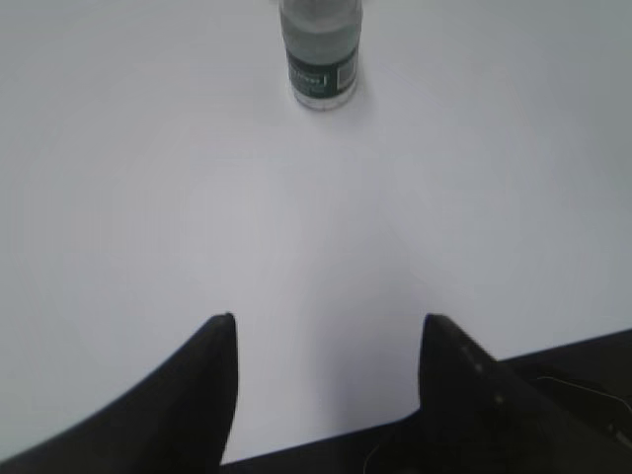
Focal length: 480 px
Operator: tcp to the bottle at (321, 29) along the approach axis, how far
Robot: Roughly 25.5 cm ahead of the tips.
Operator: What planar move lines the claw up with the bottle at (321, 29), no forward motion?
Robot: 0.0 cm to the left and 7.5 cm up, roughly.
